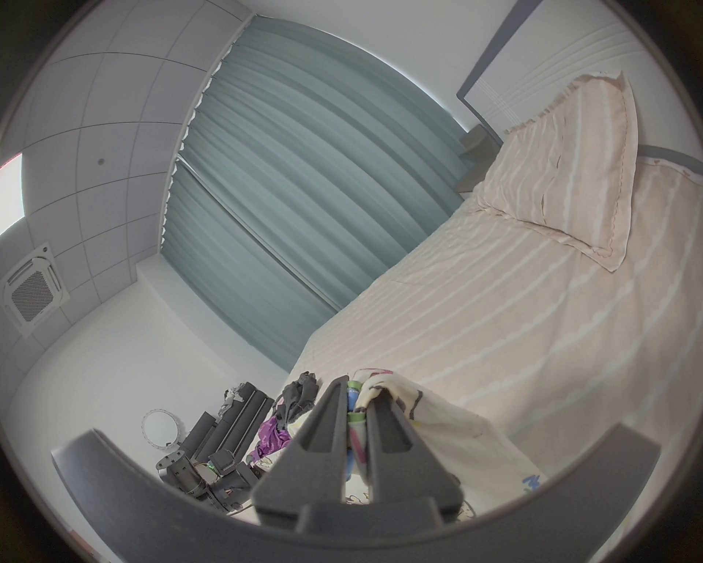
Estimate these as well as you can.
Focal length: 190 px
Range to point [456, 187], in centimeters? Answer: 116.7 centimeters.
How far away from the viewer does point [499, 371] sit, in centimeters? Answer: Around 24.2 centimeters.
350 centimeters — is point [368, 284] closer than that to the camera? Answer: yep
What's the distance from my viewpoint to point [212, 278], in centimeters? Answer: Maybe 205.3 centimeters.
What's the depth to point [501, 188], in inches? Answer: Roughly 19.3 inches from the viewpoint.
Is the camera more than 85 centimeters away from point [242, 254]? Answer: yep
